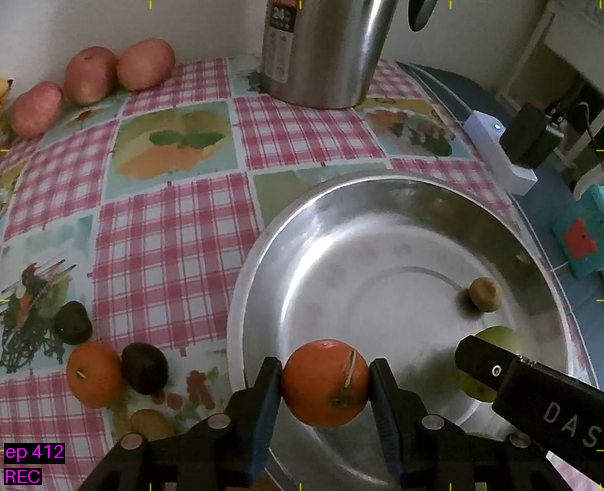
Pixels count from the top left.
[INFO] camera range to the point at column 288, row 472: 97 mm
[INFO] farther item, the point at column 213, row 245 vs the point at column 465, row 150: the point at column 465, row 150
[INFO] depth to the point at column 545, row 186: 297 mm
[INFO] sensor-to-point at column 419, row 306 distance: 181 mm
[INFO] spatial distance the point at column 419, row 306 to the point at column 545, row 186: 300 mm
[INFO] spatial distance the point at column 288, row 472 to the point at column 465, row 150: 335 mm
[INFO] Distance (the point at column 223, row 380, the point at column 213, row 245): 84 mm
